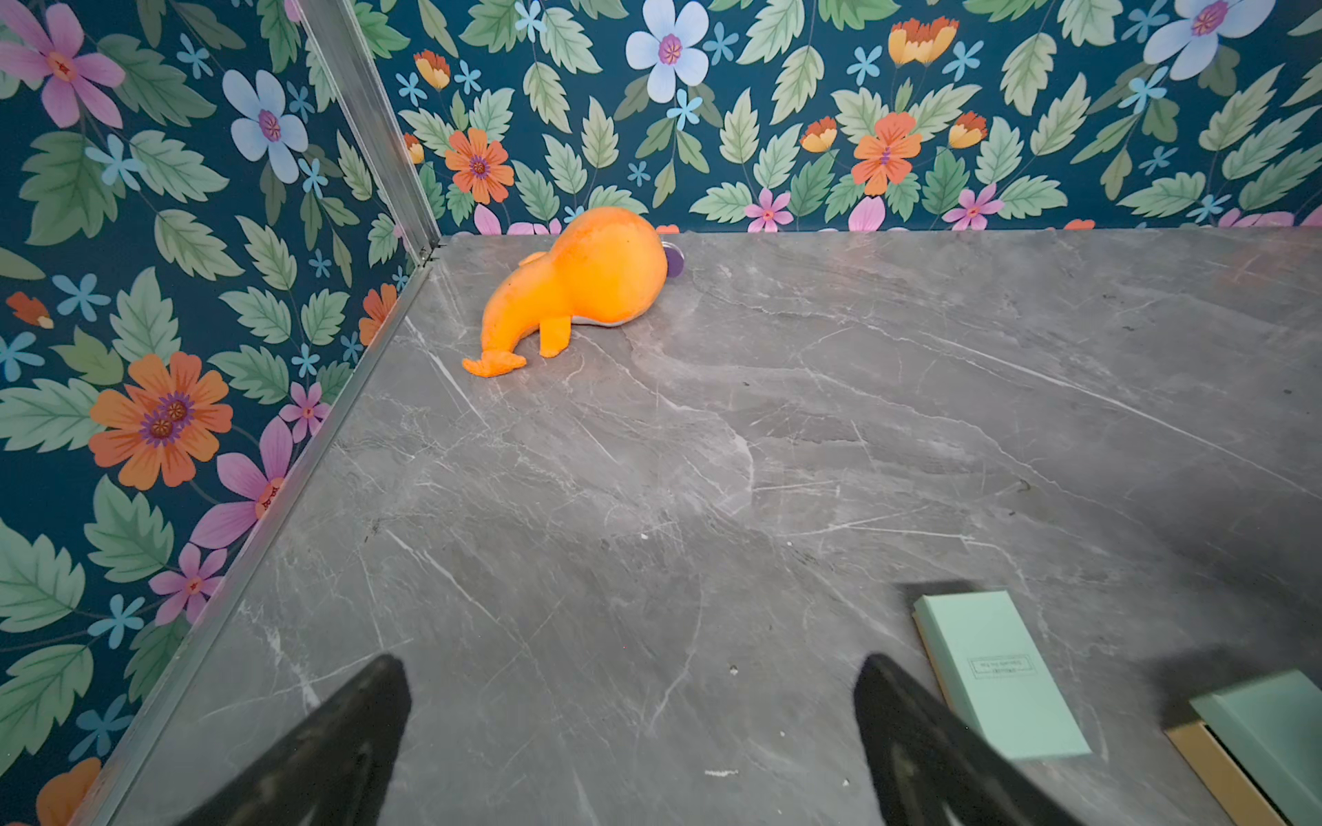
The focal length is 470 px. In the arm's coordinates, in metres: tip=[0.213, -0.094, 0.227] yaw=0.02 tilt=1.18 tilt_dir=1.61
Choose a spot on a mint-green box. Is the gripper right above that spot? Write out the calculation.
Mint-green box: at (1002, 695)
Going straight down, the gripper lands at: (657, 783)
Error right in the image ≈ 0.190 m
Error up in the image ≈ 0.032 m
Image right, in the arm's axes = (cos(yaw), sin(yaw)) = (cos(0.02), sin(0.02)) = (1.000, 0.020)
Image up, in the arm's axes = (-sin(yaw), cos(yaw)) = (-0.020, 1.000)
Move = error right * image right + error up * image up = 0.190 * (1.000, 0.020) + 0.032 * (-0.020, 1.000) = (0.189, 0.036) m
Target = tip + move = (0.213, -0.094) + (0.189, 0.036) = (0.402, -0.058) m
Length of the move = sqrt(0.189^2 + 0.036^2) = 0.192 m
Lined up (within 0.02 m)? 0.192 >= 0.02, so no
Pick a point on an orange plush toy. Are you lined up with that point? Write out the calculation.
Orange plush toy: at (594, 282)
Going straight down, the gripper lands at: (657, 783)
Error right in the image ≈ -0.049 m
Error up in the image ≈ 0.353 m
Image right, in the arm's axes = (cos(yaw), sin(yaw)) = (cos(0.02), sin(0.02)) = (1.000, 0.020)
Image up, in the arm's axes = (-sin(yaw), cos(yaw)) = (-0.020, 1.000)
Move = error right * image right + error up * image up = -0.049 * (1.000, 0.020) + 0.353 * (-0.020, 1.000) = (-0.056, 0.352) m
Target = tip + move = (0.213, -0.094) + (-0.056, 0.352) = (0.157, 0.258) m
Length of the move = sqrt((-0.056)^2 + 0.352^2) = 0.356 m
Lined up (within 0.02 m)? 0.356 >= 0.02, so no
